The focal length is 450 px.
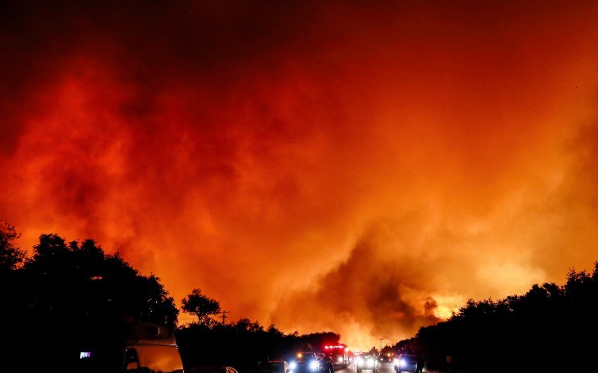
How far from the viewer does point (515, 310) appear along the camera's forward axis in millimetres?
53479

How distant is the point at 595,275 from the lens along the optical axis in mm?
45785

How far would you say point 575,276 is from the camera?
4839 centimetres

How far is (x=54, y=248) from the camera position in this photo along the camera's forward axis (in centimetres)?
6603

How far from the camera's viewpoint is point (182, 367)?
40.9 ft

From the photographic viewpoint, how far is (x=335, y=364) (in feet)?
227

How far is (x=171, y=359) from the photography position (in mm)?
12186
